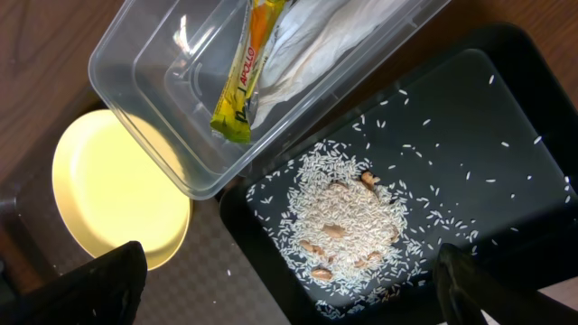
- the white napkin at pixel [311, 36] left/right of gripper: right
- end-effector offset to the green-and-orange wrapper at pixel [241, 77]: left 3.8 cm; up 3.4 cm; forward 17.5 cm
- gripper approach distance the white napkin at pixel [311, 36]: 19.0 cm
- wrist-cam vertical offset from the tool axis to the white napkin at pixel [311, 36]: up 6.5 cm
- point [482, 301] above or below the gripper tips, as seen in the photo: below
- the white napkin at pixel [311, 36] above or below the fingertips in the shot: above
